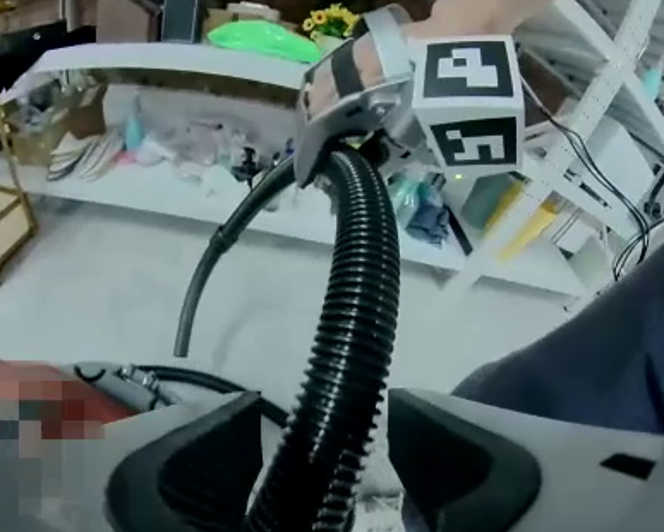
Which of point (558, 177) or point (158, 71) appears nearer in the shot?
point (558, 177)

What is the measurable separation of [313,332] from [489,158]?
681 millimetres

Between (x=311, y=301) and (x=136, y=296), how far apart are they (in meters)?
0.537

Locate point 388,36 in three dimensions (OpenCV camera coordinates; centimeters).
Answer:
(3.8, -15.3, 13.8)

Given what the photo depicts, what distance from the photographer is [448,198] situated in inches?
50.26

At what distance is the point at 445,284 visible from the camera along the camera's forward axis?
1.028 metres

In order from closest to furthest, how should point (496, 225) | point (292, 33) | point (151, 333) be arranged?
1. point (292, 33)
2. point (151, 333)
3. point (496, 225)

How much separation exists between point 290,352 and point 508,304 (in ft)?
3.487

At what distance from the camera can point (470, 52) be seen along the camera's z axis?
11.6 centimetres

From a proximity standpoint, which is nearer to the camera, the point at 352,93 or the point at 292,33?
the point at 352,93

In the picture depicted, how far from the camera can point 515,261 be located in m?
1.065

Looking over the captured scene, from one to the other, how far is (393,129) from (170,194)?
0.805 meters

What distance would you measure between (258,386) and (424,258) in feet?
2.235

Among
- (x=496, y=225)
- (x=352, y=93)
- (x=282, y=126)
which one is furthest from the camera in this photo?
(x=282, y=126)

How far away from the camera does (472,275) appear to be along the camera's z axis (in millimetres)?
968

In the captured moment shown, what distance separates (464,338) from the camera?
0.898m

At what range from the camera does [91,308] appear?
581mm

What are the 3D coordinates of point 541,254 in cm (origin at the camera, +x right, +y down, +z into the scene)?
(116.4, -6.4, 122.3)

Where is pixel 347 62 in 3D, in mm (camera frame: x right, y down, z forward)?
(11, -147, 160)

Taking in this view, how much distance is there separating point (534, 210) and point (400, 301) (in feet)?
1.872

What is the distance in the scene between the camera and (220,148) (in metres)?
0.874

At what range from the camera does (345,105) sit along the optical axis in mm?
155
